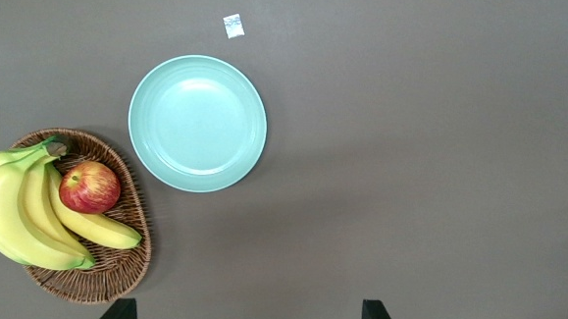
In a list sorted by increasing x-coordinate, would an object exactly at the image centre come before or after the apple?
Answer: after
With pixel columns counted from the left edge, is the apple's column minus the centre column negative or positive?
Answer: negative
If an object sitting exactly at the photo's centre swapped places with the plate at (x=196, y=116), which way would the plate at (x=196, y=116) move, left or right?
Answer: right
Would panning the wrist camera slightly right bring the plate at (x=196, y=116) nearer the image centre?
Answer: no
